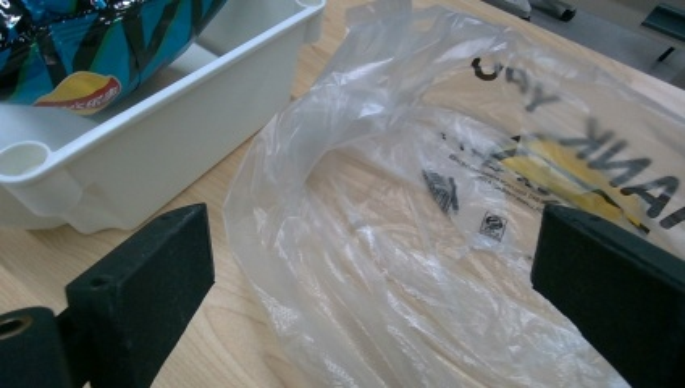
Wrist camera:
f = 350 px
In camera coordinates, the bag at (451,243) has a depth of 0.219 metres.
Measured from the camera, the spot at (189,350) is 0.168 metres away.
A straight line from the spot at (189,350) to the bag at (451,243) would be 0.157 metres long.
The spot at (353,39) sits 0.183 metres from the camera.
